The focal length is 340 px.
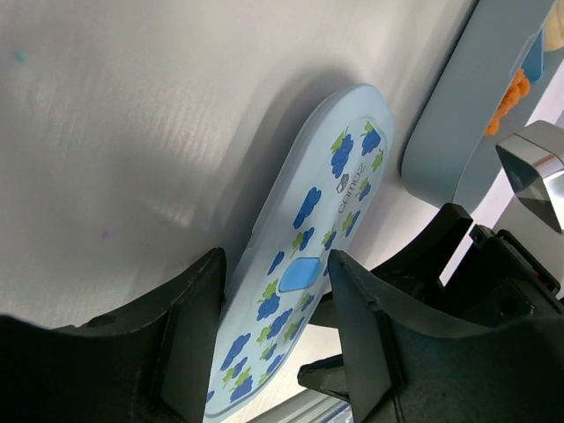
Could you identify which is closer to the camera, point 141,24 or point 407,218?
point 141,24

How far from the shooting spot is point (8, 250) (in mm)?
89

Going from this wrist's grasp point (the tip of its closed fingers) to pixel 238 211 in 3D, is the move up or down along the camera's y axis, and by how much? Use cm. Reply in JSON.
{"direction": "up", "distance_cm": 2.0}

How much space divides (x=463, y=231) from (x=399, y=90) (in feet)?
0.303

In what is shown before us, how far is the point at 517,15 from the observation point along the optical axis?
191mm

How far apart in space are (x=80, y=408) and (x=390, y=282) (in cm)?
19.6

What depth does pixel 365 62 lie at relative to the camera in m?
0.158

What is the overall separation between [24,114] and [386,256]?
0.905 ft

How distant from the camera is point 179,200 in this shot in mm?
121

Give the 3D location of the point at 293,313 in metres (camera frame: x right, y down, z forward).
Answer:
(0.006, 0.056, 0.194)

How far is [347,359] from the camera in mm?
112

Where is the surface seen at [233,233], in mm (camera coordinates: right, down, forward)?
(-21, 8, 149)

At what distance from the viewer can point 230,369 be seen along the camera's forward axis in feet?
0.548

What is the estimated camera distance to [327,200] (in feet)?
0.520

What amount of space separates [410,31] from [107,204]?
0.163m

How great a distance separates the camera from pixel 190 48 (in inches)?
3.92

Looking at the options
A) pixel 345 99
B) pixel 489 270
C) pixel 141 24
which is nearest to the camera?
pixel 141 24

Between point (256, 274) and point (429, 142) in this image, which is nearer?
point (256, 274)

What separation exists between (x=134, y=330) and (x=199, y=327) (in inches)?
1.56

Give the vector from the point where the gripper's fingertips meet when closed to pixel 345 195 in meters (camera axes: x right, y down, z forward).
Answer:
(0.033, -0.029, 0.020)

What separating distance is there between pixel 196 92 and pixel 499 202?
627 mm

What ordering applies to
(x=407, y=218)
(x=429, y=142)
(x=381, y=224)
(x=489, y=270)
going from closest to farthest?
(x=489, y=270)
(x=429, y=142)
(x=381, y=224)
(x=407, y=218)

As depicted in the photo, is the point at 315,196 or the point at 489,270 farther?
the point at 489,270

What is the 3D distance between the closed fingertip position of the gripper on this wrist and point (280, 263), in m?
0.007

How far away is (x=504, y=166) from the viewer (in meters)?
0.190

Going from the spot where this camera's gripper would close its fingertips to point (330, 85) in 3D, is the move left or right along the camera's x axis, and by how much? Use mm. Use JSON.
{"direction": "right", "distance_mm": 22}

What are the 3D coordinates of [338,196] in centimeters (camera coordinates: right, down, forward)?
(2.7, -0.9, 16.5)
